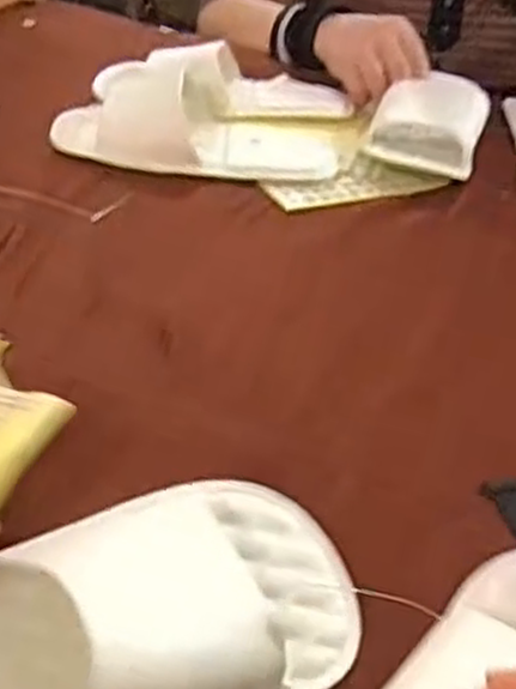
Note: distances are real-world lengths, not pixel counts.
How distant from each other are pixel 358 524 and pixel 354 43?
0.535 metres

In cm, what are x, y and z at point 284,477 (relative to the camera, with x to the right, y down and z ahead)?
(1.4, 7.1, 48.4)

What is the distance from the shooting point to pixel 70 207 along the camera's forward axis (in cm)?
68.8

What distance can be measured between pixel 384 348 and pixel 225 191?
212mm

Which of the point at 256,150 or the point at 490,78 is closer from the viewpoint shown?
the point at 256,150

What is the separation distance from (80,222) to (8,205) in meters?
0.055

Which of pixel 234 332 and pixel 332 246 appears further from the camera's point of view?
pixel 332 246

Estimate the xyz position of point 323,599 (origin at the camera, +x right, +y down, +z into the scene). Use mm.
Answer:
(30, 115, 404)

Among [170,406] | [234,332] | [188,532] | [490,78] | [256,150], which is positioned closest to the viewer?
[188,532]

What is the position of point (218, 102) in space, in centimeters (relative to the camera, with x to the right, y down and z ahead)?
(-3.4, -20.7, 79.5)

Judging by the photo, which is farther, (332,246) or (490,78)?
(490,78)

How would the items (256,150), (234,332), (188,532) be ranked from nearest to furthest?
(188,532), (234,332), (256,150)

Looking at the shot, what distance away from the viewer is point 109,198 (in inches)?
27.68

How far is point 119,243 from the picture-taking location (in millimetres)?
648

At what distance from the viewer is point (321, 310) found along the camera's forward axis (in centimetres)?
61.3

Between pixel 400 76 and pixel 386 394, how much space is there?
0.393m

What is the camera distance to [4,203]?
2.222 feet

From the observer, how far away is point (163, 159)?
0.722 meters

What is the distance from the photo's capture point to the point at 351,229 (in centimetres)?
70.2

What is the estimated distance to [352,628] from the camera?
39.9cm

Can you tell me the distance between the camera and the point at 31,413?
0.421 meters

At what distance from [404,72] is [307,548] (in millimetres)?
546

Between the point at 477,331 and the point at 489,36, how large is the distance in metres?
0.624
